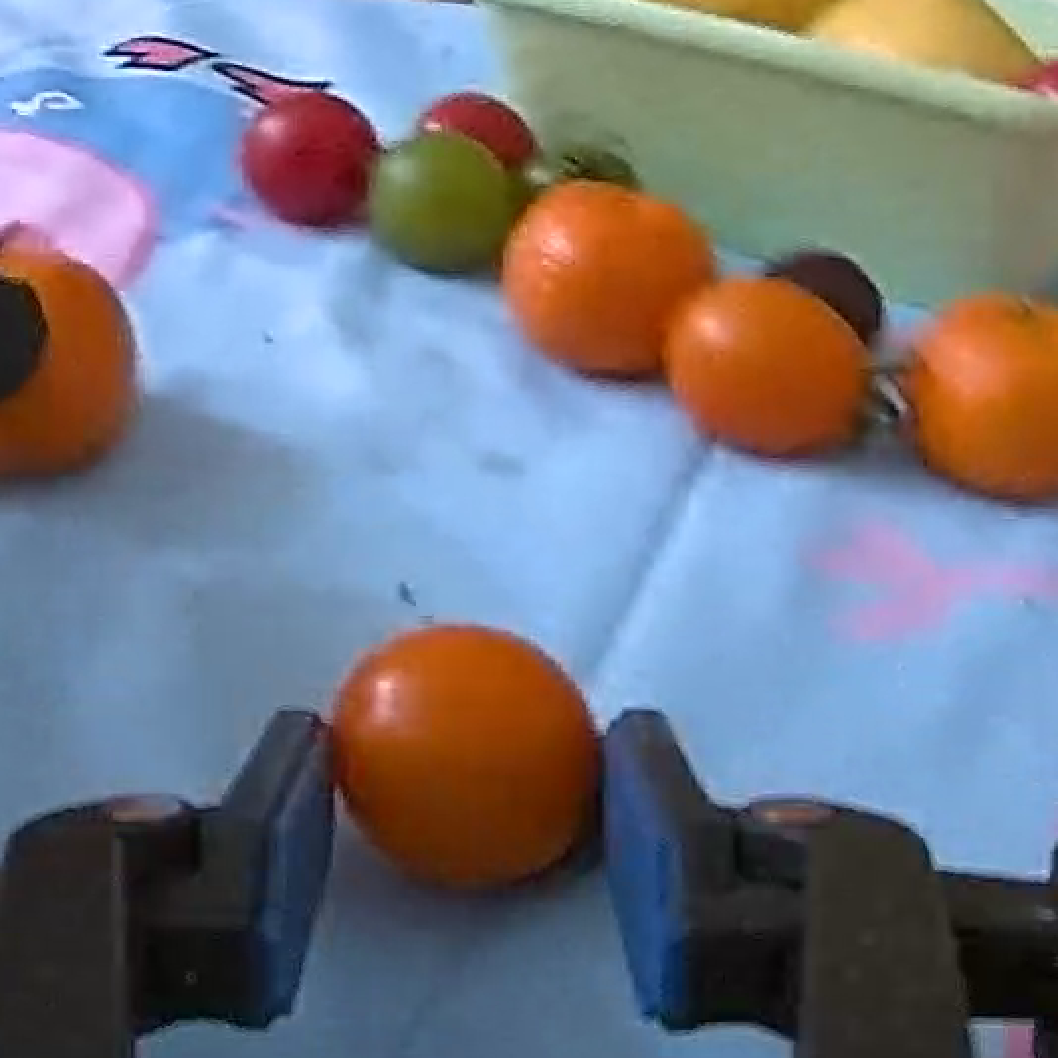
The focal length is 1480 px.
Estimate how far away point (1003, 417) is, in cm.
23.0
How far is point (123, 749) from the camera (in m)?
0.178
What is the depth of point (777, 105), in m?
0.296
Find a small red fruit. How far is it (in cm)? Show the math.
Location: (314, 149)
Edge pixels: (287, 222), (325, 93)
Apparent size = √((325 − 287)² + (222 − 93)²) = 134 px
Actual size ≈ 2.9 cm
Distance from the camera = focal length × actual size ÷ apparent size = 1480 × 2.9 ÷ 134 = 32.0 cm
